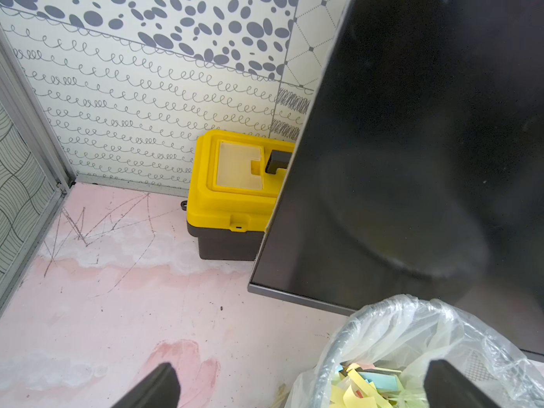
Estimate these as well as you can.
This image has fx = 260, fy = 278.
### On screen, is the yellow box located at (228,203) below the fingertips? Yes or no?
no

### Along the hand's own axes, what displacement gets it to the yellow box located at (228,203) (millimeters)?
108 millimeters to the left / 54 millimeters down / 292 millimeters forward

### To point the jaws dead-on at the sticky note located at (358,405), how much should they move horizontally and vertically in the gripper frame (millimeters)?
69 millimeters to the right / 244 millimeters down

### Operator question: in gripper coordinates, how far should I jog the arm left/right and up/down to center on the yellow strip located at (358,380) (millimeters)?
75 millimeters to the right / 246 millimeters down

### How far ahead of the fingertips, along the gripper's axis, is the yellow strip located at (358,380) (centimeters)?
16.7 centimeters

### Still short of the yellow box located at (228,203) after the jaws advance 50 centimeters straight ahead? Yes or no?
no

